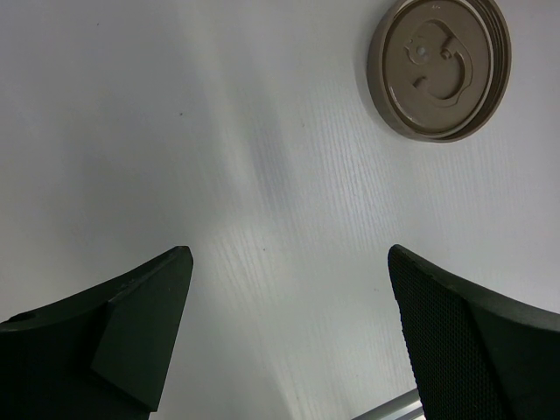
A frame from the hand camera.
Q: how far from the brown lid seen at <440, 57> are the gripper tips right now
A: Roughly 21.5 centimeters
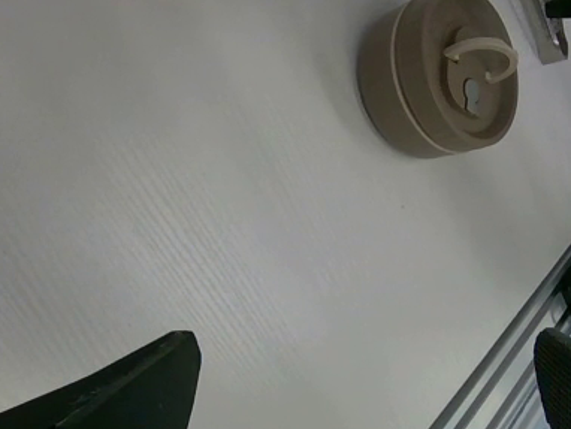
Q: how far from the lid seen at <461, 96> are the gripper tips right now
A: Roughly 29.8 centimeters
